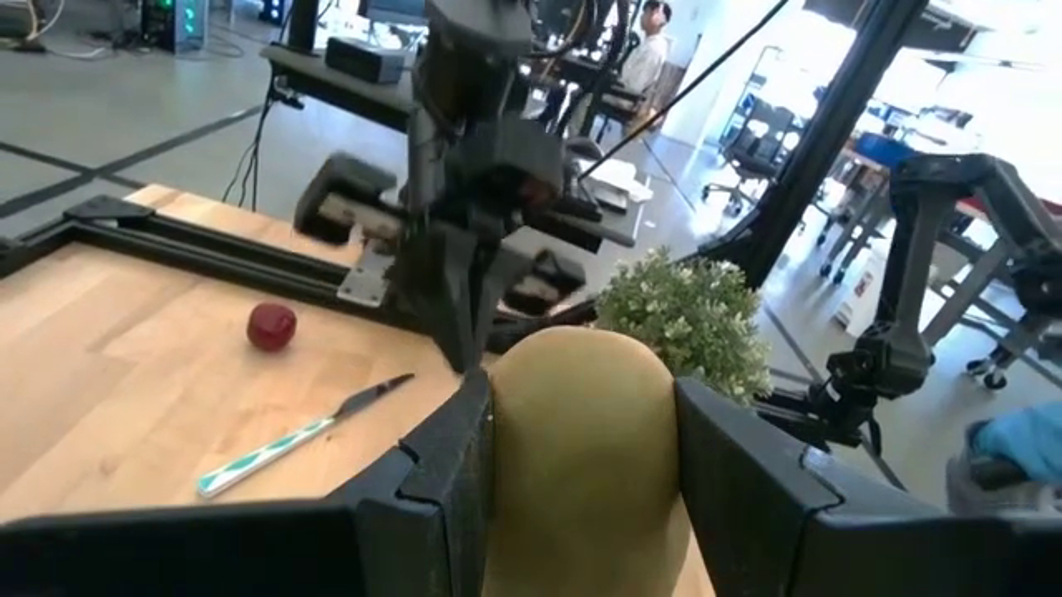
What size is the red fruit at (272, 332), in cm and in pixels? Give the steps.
Physical size: about 4.5 cm
Endpoints: (272, 304), (272, 350)
Size in pixels = 350 - 304 = 46 px
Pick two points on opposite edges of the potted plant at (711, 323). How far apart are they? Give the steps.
Physical size: about 15.9 cm
Endpoints: (610, 280), (768, 347)
Size in pixels = sqrt((768 - 610)^2 + (347 - 280)^2) = 172 px
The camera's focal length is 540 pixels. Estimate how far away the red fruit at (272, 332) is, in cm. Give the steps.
Distance = focal length * physical size / size in pixels = 540 * 4.5 / 46 = 52.8 cm
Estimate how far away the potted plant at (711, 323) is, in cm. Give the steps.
Distance = focal length * physical size / size in pixels = 540 * 15.9 / 172 = 49.9 cm
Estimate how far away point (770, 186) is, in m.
0.568
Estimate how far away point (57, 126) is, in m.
2.481
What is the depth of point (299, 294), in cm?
60.6
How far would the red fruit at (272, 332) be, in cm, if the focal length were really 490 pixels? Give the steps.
Distance = focal length * physical size / size in pixels = 490 * 4.5 / 46 = 47.9 cm
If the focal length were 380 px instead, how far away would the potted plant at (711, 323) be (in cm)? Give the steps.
Distance = focal length * physical size / size in pixels = 380 * 15.9 / 172 = 35.1 cm
